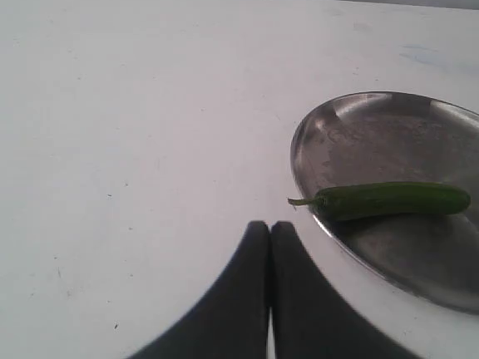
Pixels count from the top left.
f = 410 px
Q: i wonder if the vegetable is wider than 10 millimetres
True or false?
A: True
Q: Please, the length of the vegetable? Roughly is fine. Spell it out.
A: One hundred thirty-three millimetres
